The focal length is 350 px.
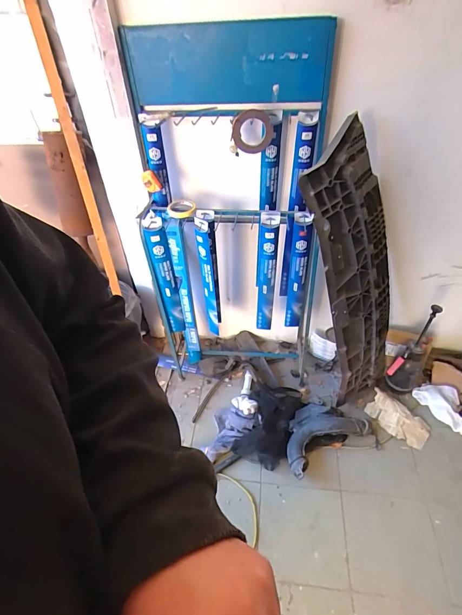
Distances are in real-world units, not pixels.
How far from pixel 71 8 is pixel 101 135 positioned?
0.324 m

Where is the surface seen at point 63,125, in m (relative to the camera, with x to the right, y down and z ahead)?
(-0.562, -0.613, 1.172)

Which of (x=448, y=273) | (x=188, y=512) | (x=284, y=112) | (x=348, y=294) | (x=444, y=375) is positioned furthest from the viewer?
(x=444, y=375)

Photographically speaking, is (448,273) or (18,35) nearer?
(18,35)

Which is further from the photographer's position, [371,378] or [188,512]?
[371,378]

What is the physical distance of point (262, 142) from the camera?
3.449 ft

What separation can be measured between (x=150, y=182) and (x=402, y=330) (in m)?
1.259

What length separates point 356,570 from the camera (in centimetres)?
114.1

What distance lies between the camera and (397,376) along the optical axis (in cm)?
155.8

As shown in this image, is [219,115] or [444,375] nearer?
[219,115]

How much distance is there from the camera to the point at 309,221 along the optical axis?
1122 mm

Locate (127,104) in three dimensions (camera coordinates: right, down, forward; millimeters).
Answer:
(-304, -596, 1025)

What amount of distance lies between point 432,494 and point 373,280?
0.829m

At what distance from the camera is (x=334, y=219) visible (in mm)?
1077

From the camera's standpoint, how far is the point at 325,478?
1349mm

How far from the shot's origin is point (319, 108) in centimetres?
102.2

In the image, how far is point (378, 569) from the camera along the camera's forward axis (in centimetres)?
114.6

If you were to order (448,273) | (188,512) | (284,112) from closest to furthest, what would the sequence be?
(188,512) → (284,112) → (448,273)

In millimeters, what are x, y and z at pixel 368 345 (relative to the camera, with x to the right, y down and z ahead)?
(571, 156, 1448)

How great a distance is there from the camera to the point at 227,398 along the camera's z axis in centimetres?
160.7

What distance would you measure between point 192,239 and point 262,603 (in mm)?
1292

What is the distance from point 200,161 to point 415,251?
92.5 cm

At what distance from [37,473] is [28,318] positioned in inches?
4.21
